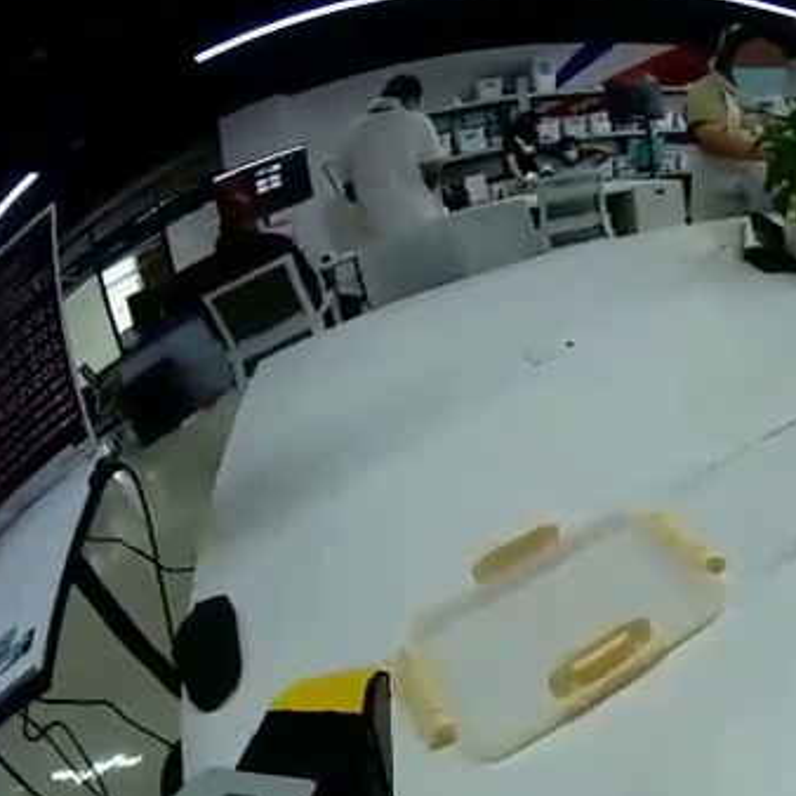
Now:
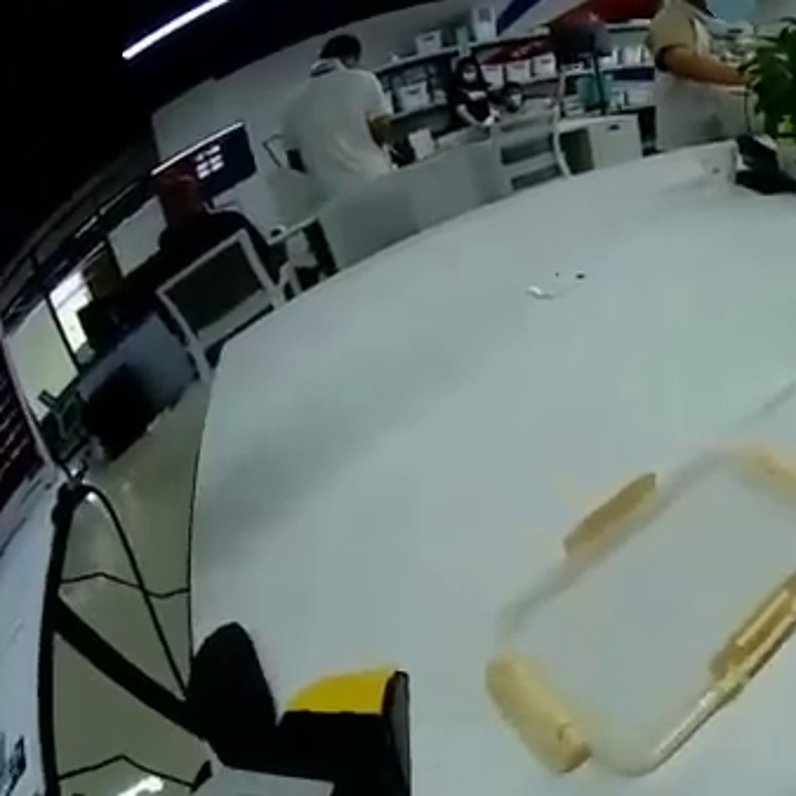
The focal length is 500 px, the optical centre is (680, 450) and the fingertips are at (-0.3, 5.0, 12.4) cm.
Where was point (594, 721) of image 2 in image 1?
[464, 714]
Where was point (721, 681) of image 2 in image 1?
[564, 699]
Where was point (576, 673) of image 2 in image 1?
[463, 675]
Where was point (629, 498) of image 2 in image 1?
[532, 542]
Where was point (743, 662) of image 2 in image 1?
[585, 687]
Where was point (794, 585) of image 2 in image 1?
[637, 631]
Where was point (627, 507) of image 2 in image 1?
[532, 550]
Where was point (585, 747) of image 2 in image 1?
[450, 731]
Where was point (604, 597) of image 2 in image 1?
[501, 619]
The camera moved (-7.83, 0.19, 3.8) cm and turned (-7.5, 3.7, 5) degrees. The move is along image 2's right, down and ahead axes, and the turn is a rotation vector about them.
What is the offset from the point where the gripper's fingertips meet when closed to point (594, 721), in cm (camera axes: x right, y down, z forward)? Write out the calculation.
Same point in image 1: (464, 714)
Lens distortion: too large to triangulate
Depth by eye: about 19.1 cm
Right of the camera: about -3.7 cm
Down from the camera: about 11.7 cm
Offset = (right, down, depth) - fingertips = (-3.7, 11.7, 19.1) - (-0.3, 5.0, 12.4) = (-3.4, 6.7, 6.7) cm
Would closing now pinch that exact spot? no
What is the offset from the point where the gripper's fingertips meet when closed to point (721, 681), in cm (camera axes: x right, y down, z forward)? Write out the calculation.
Same point in image 1: (564, 699)
Lens distortion: too large to triangulate
Depth by eye: about 19.2 cm
Right of the camera: about 1.7 cm
Down from the camera: about 9.6 cm
Offset = (right, down, depth) - fingertips = (1.7, 9.6, 19.2) - (-0.3, 5.0, 12.4) = (2.0, 4.6, 6.8) cm
Would closing now pinch that exact spot? no
